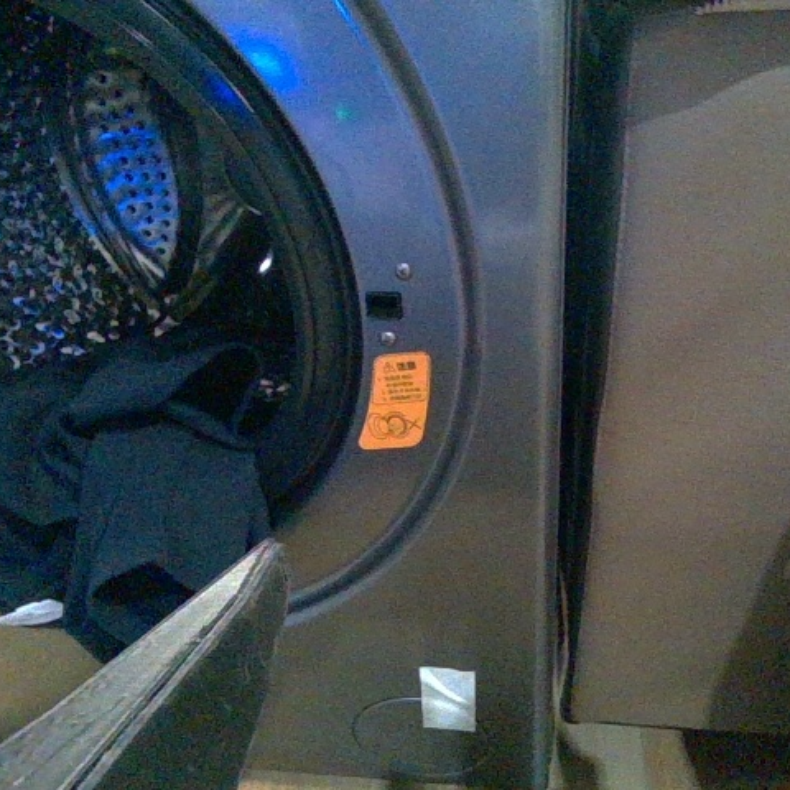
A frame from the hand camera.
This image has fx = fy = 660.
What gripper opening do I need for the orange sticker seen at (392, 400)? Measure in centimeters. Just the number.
3.3
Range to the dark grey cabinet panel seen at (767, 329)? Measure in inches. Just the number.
13.2
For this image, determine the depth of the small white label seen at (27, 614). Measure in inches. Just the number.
16.6
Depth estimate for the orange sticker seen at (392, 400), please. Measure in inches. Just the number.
14.0
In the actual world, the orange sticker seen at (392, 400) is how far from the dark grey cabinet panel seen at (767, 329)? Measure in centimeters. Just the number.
19.9
